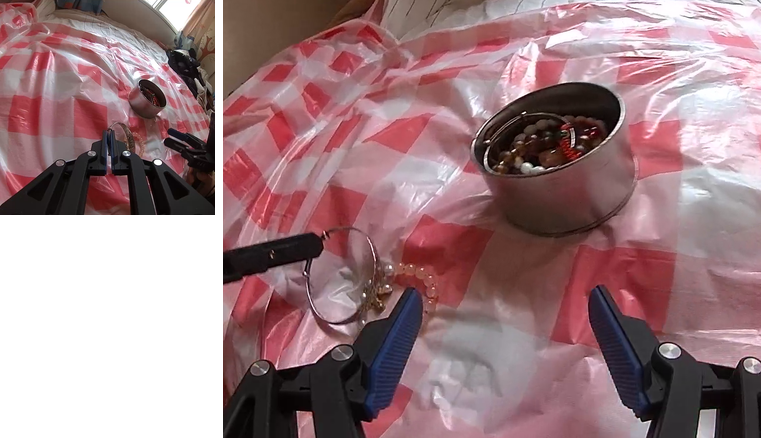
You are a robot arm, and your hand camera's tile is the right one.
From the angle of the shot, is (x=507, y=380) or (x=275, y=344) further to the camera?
(x=275, y=344)

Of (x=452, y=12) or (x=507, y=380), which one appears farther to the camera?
(x=452, y=12)

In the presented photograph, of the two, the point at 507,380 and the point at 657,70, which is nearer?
the point at 507,380

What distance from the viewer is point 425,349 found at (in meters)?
0.157

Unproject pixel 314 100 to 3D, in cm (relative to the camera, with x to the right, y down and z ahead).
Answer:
(-32.0, -21.0, 44.9)

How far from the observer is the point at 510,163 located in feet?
0.663

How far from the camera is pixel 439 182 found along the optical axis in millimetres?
238

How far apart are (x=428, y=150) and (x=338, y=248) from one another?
0.376ft

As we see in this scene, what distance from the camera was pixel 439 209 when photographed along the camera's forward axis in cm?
21.7

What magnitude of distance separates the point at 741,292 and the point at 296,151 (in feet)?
1.737

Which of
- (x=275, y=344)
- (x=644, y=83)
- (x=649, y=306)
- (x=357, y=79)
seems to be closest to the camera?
(x=649, y=306)

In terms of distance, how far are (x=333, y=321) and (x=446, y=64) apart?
0.349 meters

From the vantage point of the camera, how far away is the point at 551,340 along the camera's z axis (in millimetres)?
135

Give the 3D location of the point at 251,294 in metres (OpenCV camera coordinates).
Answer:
(-0.253, 0.079, 0.238)

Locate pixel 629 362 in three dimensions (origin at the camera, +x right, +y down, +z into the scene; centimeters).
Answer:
(3.8, 4.1, 7.3)

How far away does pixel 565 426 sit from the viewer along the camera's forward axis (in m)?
0.106

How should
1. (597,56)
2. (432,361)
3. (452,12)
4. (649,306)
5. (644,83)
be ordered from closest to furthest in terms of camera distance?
(649,306)
(432,361)
(644,83)
(597,56)
(452,12)

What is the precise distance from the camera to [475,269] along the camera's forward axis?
0.177 metres

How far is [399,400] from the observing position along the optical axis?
5.49 inches

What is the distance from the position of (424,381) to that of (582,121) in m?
0.187

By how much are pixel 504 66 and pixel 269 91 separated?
1.320ft

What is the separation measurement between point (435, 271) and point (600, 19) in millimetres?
393

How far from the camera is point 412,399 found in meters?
0.139
